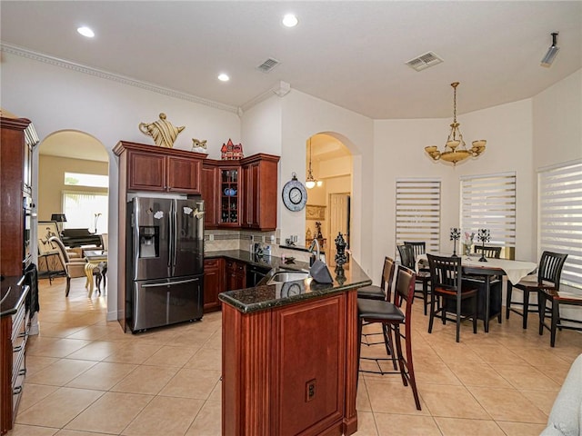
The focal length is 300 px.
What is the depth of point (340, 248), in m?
2.482
